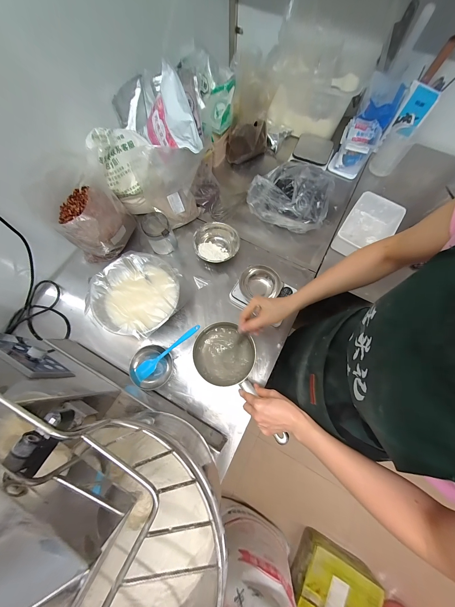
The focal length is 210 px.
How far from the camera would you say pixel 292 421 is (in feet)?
1.37

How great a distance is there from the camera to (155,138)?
56.1 centimetres

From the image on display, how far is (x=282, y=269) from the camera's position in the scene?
70.0 centimetres

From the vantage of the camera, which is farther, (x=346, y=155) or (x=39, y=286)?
(x=346, y=155)

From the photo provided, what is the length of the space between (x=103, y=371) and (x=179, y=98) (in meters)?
0.67

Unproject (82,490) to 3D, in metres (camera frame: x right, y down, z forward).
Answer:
(-0.135, 0.174, 0.197)

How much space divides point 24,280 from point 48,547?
748 millimetres

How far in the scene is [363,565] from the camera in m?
1.03

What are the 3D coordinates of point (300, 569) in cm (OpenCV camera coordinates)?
(32.8, 120.4, 95.7)

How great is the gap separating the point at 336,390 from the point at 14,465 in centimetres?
47.4

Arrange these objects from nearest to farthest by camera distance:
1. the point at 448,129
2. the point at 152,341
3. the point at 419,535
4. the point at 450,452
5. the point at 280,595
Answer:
the point at 450,452 → the point at 419,535 → the point at 152,341 → the point at 280,595 → the point at 448,129

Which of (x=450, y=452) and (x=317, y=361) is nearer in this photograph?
(x=450, y=452)

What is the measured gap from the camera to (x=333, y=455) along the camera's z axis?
362 mm

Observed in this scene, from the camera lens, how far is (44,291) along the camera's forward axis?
0.65m

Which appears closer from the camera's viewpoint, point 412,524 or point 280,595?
point 412,524

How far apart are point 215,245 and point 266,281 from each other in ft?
0.76

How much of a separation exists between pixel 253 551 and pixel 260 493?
0.38m

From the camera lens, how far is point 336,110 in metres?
0.77

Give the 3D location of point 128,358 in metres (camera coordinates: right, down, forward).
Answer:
(-0.282, 0.155, 0.599)

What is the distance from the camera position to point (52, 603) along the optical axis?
11.7 cm

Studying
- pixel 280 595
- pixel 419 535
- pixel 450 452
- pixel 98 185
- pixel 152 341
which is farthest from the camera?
pixel 280 595

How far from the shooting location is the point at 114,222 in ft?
1.88

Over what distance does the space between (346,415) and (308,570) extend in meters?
1.16
